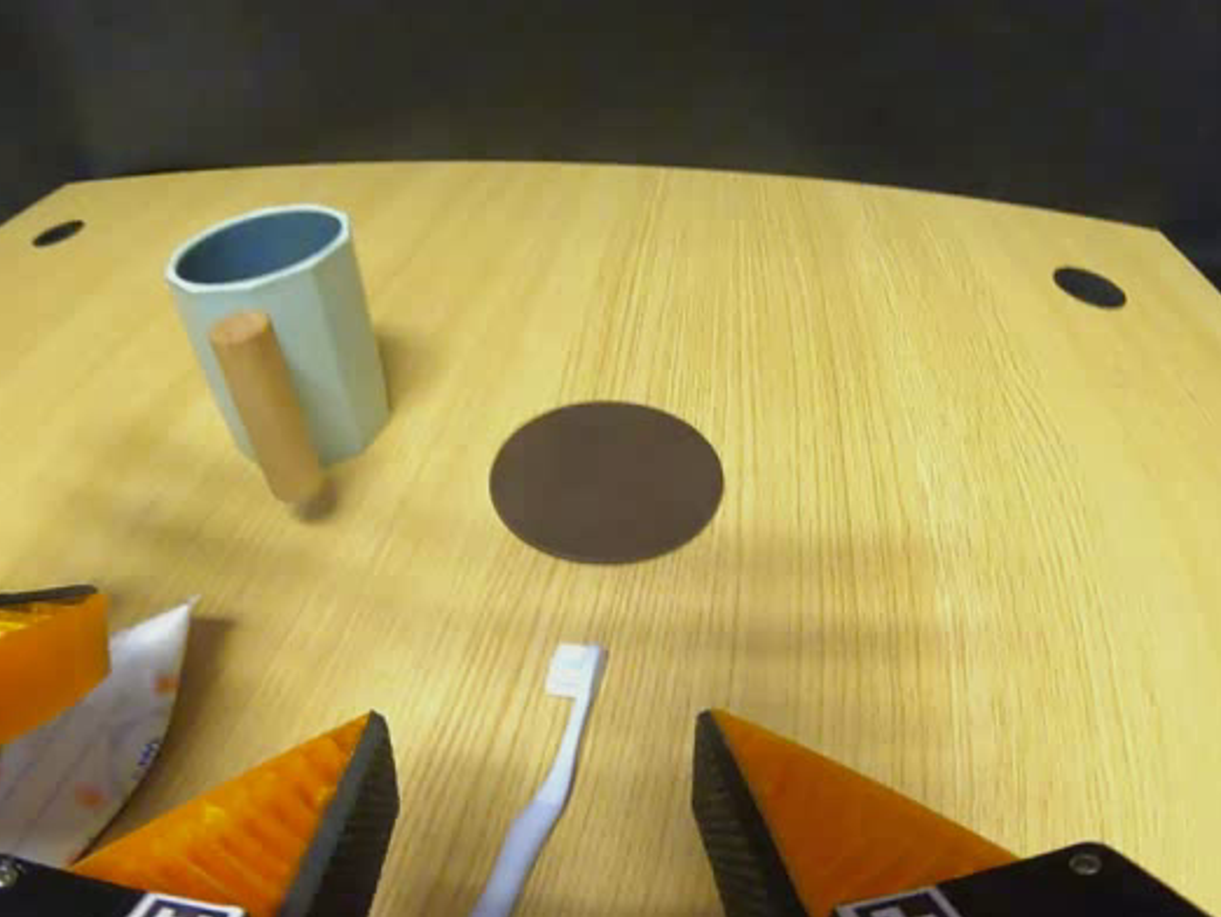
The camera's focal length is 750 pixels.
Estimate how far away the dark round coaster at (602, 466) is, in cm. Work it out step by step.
True size ≈ 8.3 cm
Opposite edges: (490, 483), (721, 483)
Apparent size = 721 - 490 = 231 px
Depth = focal length × true size / apparent size = 750 × 8.3 / 231 = 26.9 cm
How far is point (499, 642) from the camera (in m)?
0.21
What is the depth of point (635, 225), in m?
0.45
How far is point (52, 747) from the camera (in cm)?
16.5
